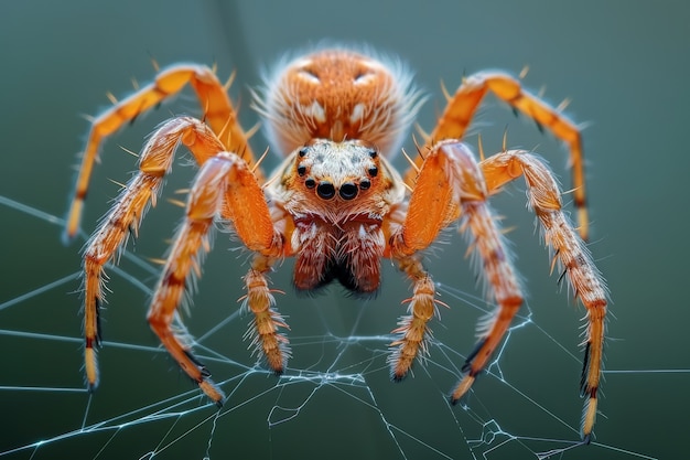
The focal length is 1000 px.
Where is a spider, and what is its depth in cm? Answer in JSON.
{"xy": [338, 202], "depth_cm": 4.5}
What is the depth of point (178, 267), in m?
0.04
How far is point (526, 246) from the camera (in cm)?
6.1
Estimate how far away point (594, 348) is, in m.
0.04
